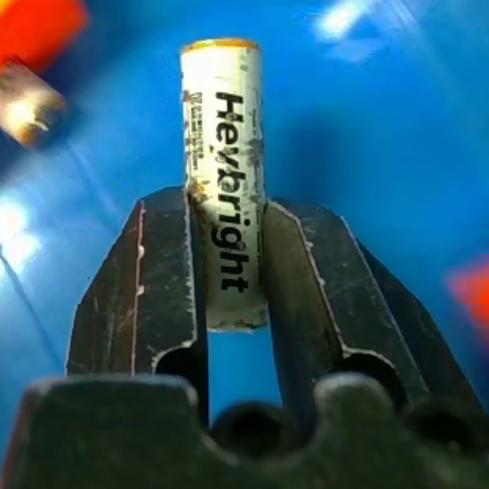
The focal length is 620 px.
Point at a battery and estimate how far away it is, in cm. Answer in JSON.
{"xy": [223, 82], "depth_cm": 11.2}
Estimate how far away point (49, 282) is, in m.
0.141
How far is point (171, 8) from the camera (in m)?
0.152
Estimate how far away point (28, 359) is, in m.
0.138
